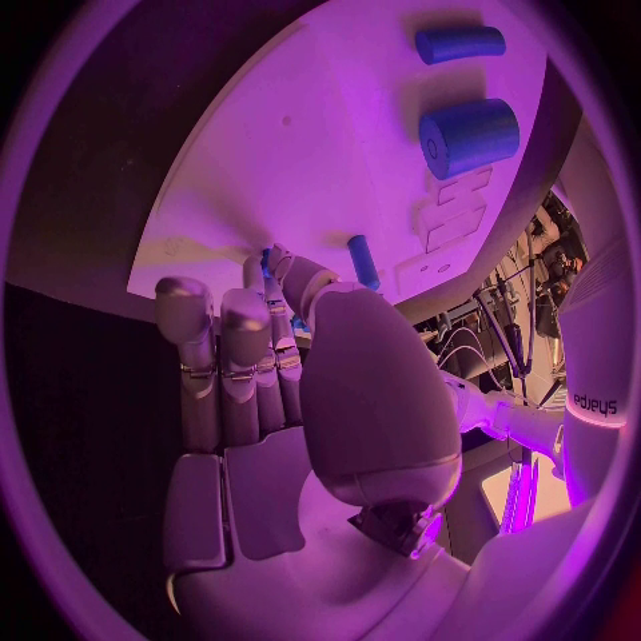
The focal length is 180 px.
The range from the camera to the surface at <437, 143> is 6 cm.
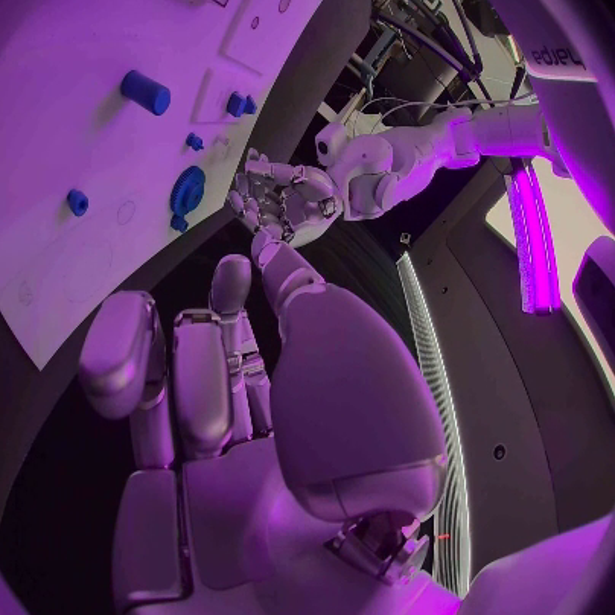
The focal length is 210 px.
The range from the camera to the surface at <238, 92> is 20 cm.
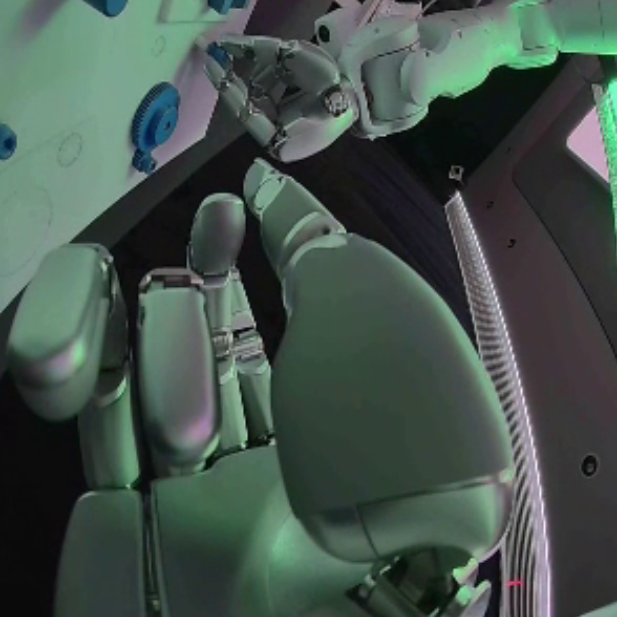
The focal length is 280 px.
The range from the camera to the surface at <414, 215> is 208 cm.
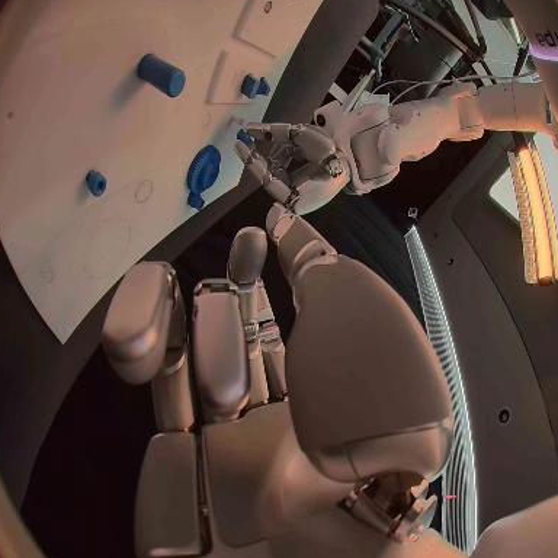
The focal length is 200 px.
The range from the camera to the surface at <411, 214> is 255 cm.
